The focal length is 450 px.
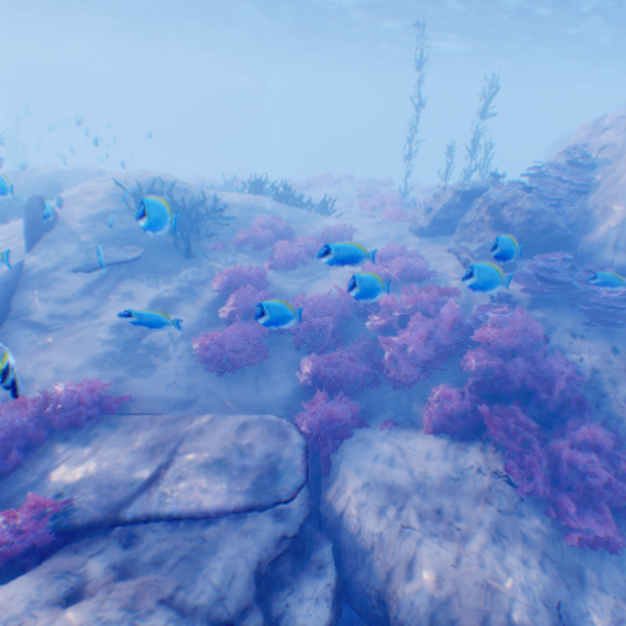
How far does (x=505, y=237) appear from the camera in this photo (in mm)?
5995

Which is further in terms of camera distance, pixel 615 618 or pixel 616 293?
pixel 616 293

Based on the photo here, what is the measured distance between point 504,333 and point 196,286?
7.15m

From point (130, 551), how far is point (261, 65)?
64.7 meters

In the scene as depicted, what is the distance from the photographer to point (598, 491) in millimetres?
7207

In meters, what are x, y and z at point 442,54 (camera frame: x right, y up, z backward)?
(11.74, 23.23, -41.49)

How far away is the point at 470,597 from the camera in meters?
5.76

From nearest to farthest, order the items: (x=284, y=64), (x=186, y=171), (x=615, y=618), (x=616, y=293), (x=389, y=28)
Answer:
(x=615, y=618) < (x=616, y=293) < (x=389, y=28) < (x=186, y=171) < (x=284, y=64)

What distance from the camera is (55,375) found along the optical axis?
28.0ft

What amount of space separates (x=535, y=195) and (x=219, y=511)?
12272 millimetres

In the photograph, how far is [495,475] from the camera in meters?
7.60

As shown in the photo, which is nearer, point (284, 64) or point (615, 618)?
point (615, 618)

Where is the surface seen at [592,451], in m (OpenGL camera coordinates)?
(5.00, -2.49, -7.73)

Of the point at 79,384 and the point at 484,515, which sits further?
the point at 79,384

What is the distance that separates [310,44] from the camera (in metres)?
43.3

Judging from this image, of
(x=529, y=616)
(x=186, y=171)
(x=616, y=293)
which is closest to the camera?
(x=529, y=616)

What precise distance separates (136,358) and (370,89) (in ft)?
250

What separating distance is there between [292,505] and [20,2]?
4819 cm

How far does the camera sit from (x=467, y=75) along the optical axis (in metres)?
51.4

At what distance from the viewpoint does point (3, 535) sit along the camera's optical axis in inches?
208

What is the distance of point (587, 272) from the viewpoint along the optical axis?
1002 cm

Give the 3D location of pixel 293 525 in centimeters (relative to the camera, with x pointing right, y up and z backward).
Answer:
(-27, -314, -652)

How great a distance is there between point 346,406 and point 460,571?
10.9 ft
